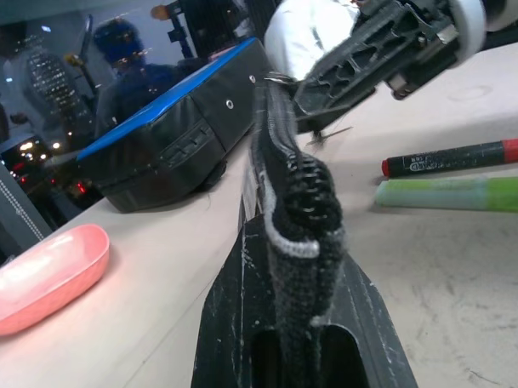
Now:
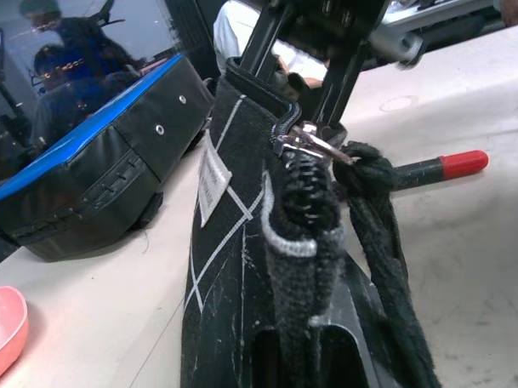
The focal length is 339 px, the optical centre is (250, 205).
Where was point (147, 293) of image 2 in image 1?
[208, 240]
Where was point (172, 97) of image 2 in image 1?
[243, 76]
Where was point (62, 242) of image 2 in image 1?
[136, 196]
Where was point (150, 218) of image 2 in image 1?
[214, 182]
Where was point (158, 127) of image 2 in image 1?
[228, 102]
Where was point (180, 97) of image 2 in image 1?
[250, 76]
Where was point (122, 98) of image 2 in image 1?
[199, 73]
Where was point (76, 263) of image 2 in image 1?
[146, 216]
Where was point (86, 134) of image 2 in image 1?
[167, 102]
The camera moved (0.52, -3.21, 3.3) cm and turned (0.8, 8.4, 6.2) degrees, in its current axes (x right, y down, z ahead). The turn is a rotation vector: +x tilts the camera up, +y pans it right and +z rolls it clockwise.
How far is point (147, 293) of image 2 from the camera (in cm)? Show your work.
Same point in image 1: (208, 240)
Lens distortion: small
Without the rotation = (208, 240) rotated by (-0.8, -8.4, -6.2) degrees = (161, 253)
Shift in y = 253 - 293 = -40 px
Pixels from centre = 253 - 205 = 48 px
Depth = (focal length * move down - pixels from centre * move ahead) / shift = (339 * (-3.21) - 48 * 3.3) / (-40) = (-1088.19 - 158.4) / (-40) = -1246.59 / (-40) = 31.2 cm
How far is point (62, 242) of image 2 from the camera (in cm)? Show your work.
Same point in image 1: (136, 196)
Lens distortion: small
Without the rotation = (136, 196) rotated by (-0.8, -8.4, -6.2) degrees = (77, 216)
Shift in y = 216 - 242 = -26 px
Pixels from centre = 216 - 205 = 11 px
Depth = (focal length * move down - pixels from centre * move ahead) / shift = (339 * (-3.21) - 11 * 3.3) / (-26) = (-1088.19 - 36.3) / (-26) = -1124.49 / (-26) = 43.2 cm
